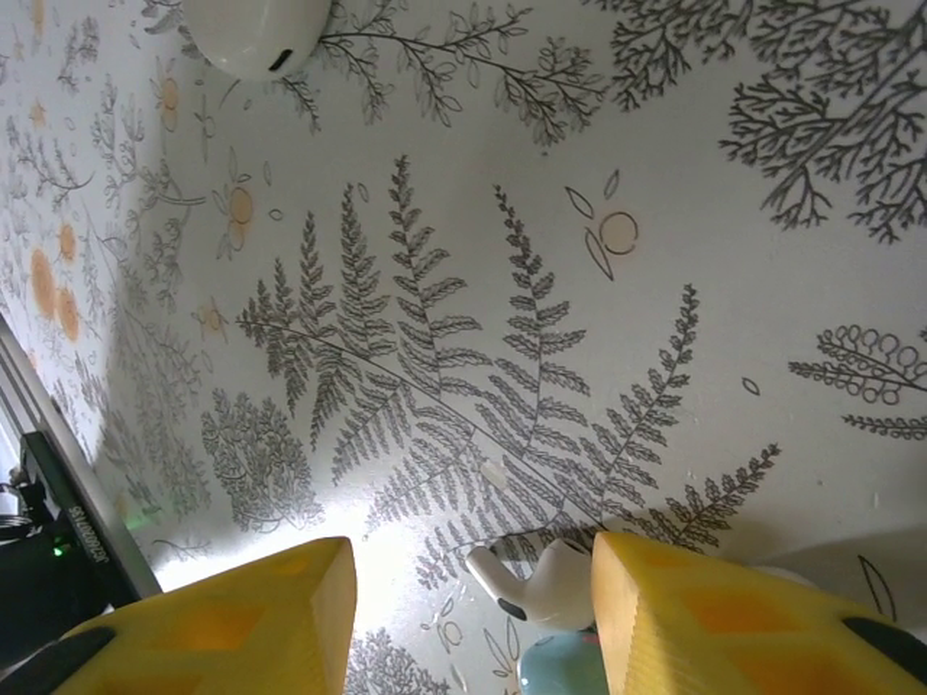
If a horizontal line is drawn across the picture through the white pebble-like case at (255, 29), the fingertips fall below it.
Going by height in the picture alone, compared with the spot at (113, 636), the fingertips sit higher.
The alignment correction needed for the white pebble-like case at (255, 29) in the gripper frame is 5.0 cm left and 8.4 cm up.
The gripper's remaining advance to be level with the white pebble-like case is 8.1 cm.
